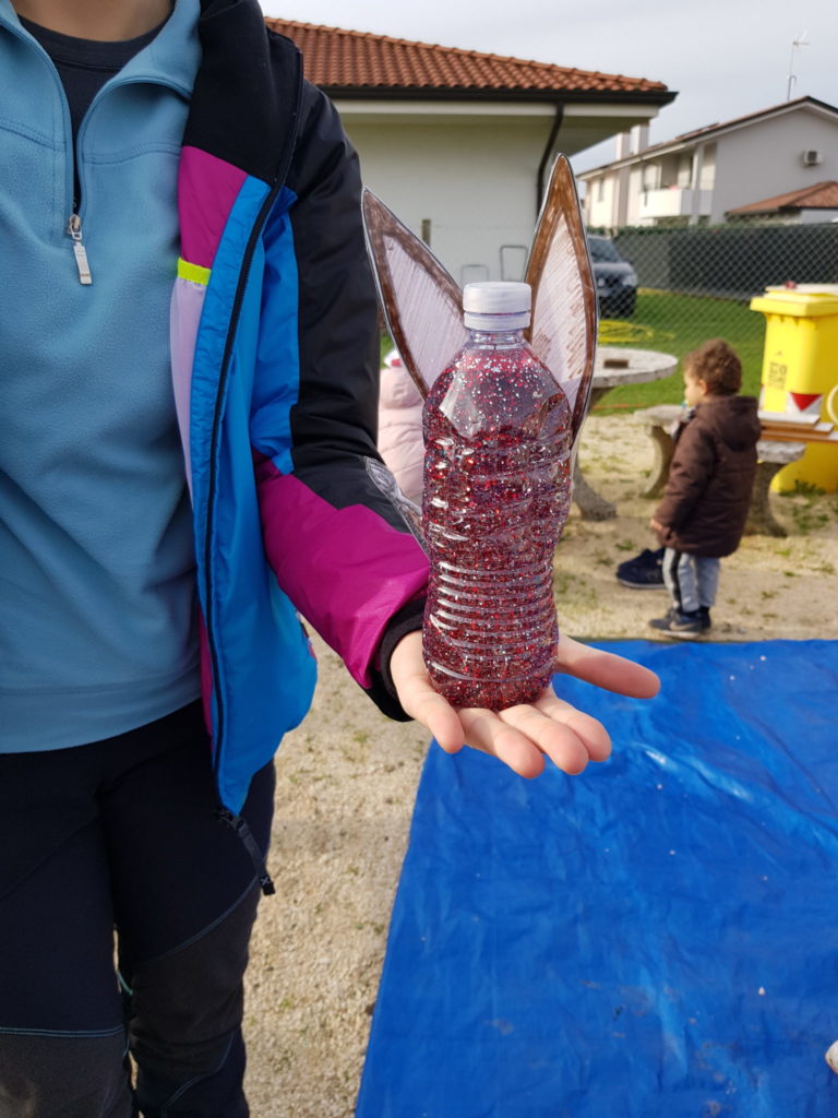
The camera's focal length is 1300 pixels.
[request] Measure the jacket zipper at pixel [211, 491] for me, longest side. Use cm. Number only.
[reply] 55.4
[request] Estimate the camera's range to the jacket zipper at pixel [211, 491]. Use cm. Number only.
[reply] 83.1
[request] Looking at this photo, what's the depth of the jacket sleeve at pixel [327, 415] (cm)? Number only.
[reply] 88.4
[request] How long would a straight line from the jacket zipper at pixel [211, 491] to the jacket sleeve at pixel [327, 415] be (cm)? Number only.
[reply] 10.4
